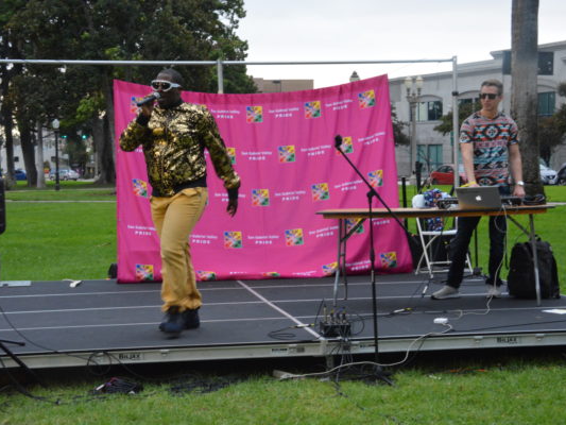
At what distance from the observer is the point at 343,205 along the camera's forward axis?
9.72 meters

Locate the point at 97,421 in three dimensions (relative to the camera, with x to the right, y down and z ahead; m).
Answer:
(-1.09, 1.23, 4.65)

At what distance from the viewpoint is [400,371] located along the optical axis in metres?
5.77

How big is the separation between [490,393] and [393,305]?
2325 mm

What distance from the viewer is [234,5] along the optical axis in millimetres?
43853

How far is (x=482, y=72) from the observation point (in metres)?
54.8

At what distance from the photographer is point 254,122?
9.76m

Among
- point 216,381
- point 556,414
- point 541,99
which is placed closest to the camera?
point 556,414

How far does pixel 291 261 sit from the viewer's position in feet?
31.9

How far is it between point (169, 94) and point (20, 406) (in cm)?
251

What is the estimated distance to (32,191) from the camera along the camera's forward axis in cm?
4450

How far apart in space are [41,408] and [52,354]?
535 millimetres

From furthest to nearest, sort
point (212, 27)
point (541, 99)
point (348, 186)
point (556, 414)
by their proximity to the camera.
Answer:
point (541, 99)
point (212, 27)
point (348, 186)
point (556, 414)

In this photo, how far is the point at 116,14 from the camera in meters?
32.7

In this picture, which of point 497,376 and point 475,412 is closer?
point 475,412

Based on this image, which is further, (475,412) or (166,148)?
(166,148)

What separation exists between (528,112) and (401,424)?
13.2 m

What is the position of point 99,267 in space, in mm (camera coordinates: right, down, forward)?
(-2885, 859, 12413)

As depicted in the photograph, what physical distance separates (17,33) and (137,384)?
3033 centimetres

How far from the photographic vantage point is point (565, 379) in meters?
5.45

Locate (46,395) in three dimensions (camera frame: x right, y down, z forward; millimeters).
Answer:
(-1601, 1239, 5342)

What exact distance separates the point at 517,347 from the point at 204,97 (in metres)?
4.98

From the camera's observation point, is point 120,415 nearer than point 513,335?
Yes
